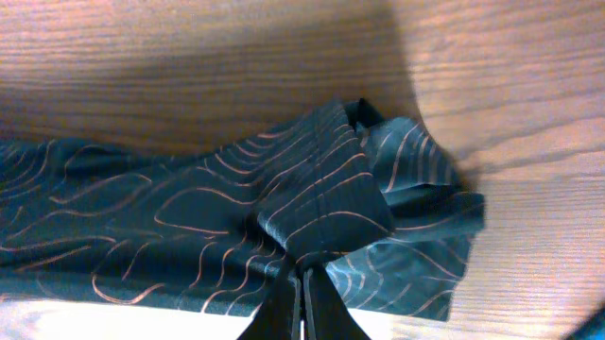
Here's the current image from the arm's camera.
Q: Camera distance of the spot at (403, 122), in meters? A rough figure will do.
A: I'd estimate 0.23 meters.
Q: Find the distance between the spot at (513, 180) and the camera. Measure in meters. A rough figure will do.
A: It's roughly 0.24 meters from the lens.
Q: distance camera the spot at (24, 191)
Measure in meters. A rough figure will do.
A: 0.28 meters.
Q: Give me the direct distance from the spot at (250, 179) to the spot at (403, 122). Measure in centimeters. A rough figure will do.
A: The distance is about 13 centimeters.
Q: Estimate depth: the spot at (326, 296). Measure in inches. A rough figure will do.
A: Its depth is about 3 inches.
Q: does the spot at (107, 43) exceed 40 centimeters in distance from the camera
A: No
